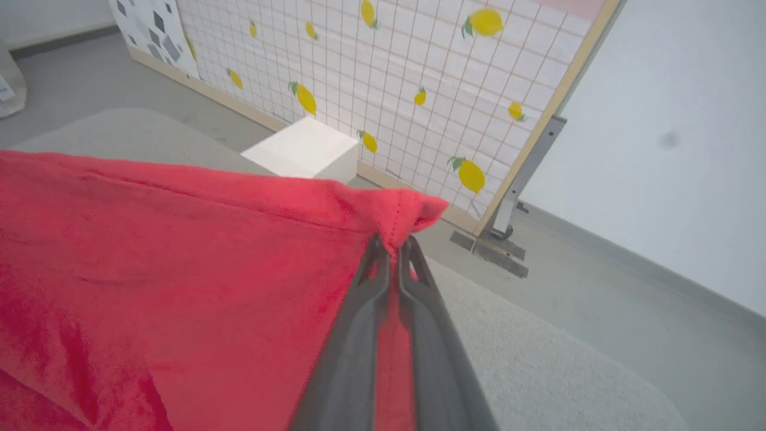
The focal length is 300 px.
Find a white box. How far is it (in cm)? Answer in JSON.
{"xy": [307, 151], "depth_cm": 90.5}
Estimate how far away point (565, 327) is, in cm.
78.4
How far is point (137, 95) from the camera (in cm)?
123.9
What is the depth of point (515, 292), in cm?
84.3
